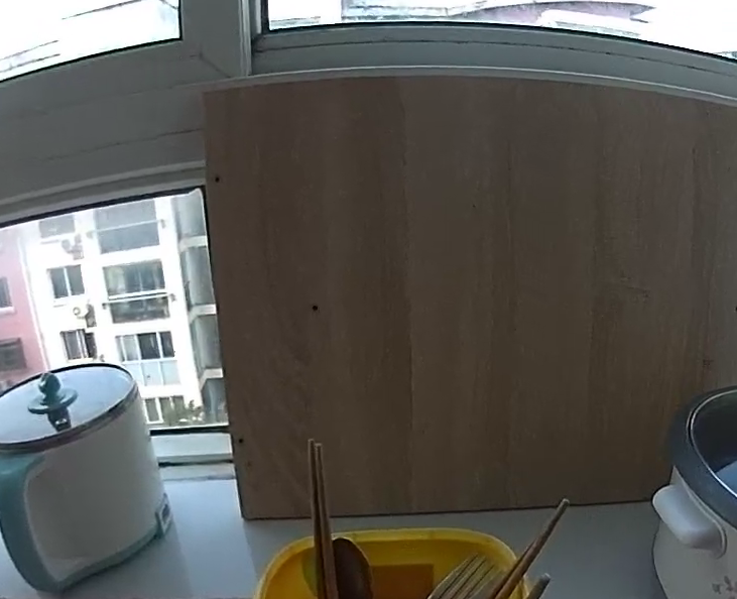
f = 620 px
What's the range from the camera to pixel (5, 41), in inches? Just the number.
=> 21.8
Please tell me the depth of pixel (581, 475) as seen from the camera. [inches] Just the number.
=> 22.4
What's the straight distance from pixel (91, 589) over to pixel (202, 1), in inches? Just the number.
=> 21.6
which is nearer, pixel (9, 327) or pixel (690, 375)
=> pixel (690, 375)
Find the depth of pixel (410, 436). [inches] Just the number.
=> 22.2
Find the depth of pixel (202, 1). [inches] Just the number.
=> 20.7
